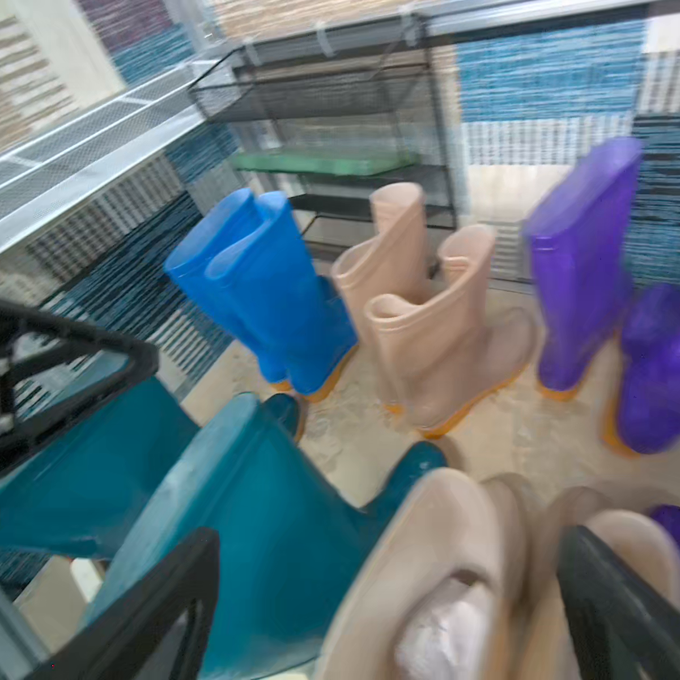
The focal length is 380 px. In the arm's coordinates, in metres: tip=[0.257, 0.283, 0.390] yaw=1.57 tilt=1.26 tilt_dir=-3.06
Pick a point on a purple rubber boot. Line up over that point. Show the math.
Purple rubber boot: at (574, 228)
Going straight down, the gripper lands: below the picture
Error right in the picture ≈ 0.139 m
Error up in the picture ≈ 0.273 m
Picture right, in the arm's axes = (cos(yaw), sin(yaw)) = (cos(1.57), sin(1.57)) = (0.001, 1.000)
Picture up, in the arm's axes = (-sin(yaw), cos(yaw)) = (-1.000, 0.001)
Move = error right × picture right + error up × picture up = 0.139 × (0.001, 1.000) + 0.273 × (-1.000, 0.001) = (-0.273, 0.139) m
Target = tip + move = (0.257, 0.283) + (-0.273, 0.139) = (-0.016, 0.422) m
Distance to move = √((-0.273)² + 0.139²) = 0.306 m
Lined up before the move (within 0.02 m)? 0.306 ≥ 0.02, so no
